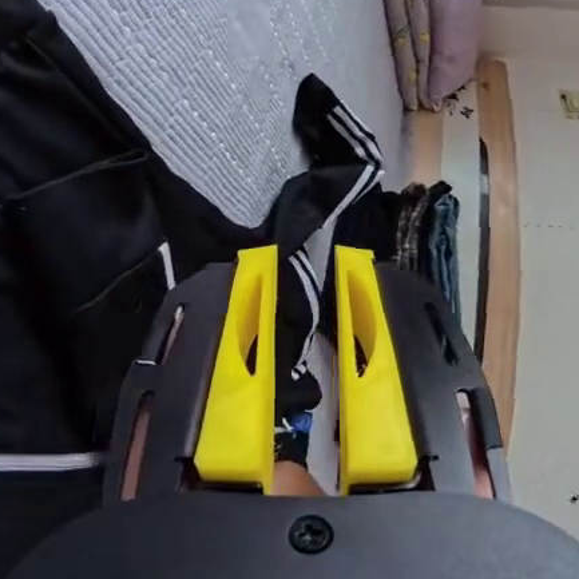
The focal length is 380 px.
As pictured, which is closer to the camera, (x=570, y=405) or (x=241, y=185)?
(x=241, y=185)

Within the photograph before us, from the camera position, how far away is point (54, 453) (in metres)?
0.226

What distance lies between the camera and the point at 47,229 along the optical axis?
0.696 ft

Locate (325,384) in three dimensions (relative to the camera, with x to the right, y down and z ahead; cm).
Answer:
(8.4, 22.8, 89.0)

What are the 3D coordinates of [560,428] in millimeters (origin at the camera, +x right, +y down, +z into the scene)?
(1062, 596, 1222)

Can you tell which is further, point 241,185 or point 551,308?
point 551,308

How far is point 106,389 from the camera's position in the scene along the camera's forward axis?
0.896ft

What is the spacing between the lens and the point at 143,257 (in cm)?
29.7

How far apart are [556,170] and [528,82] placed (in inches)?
22.45

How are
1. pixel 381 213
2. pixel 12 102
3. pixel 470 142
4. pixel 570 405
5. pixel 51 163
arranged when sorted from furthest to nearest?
1. pixel 470 142
2. pixel 570 405
3. pixel 381 213
4. pixel 51 163
5. pixel 12 102

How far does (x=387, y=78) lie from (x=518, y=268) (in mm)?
955

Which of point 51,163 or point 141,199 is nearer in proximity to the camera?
point 51,163

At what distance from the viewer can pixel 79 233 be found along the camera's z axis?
237 mm

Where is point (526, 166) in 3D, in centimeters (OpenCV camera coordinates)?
(111.4, -55.5, 148.5)

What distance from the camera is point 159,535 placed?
2.03 inches

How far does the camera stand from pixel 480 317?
1400mm

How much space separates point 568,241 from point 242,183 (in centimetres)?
157.0

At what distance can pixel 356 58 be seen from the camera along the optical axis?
0.864 metres

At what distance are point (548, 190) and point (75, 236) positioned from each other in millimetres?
1841

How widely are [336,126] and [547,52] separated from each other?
1.919m

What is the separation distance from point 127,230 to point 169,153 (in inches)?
3.78

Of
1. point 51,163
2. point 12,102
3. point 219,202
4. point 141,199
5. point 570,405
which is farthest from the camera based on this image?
point 570,405

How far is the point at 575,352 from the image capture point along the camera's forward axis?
1.264 metres
